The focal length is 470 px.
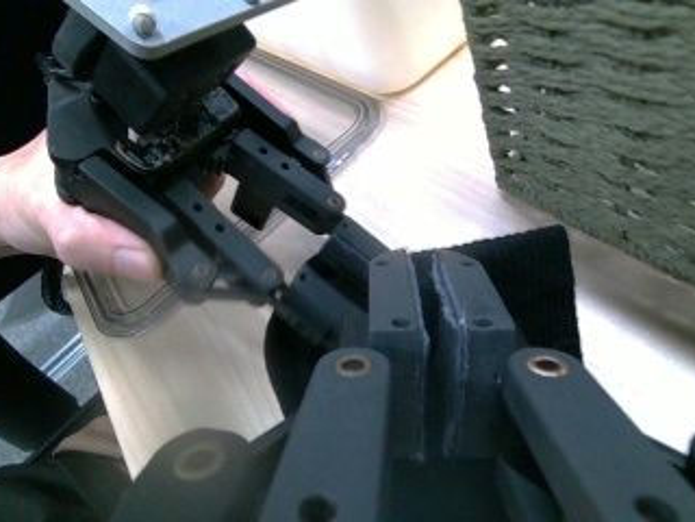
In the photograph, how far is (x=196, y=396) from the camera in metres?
0.213

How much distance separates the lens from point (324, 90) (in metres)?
0.319

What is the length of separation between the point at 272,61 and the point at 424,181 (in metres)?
0.206

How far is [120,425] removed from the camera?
0.222m

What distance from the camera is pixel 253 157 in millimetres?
182

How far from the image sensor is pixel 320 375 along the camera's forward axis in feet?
0.227

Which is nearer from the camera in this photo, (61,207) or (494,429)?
(494,429)

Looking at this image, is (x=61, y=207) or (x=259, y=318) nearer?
(x=61, y=207)

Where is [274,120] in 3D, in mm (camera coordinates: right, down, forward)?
(-29, -56, 190)

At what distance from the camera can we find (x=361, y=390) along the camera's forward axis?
0.065 meters

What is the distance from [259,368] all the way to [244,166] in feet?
0.284

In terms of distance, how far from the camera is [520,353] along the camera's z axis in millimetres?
74

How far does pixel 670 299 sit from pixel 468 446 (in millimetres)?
118

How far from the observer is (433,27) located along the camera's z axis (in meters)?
0.266

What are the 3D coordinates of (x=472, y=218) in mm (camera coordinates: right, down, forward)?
(57, -19, 210)

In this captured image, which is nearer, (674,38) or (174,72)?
(674,38)

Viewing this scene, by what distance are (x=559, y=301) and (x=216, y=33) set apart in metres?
0.128

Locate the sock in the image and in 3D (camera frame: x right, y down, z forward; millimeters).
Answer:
(528, 283), at (51, 6, 129)
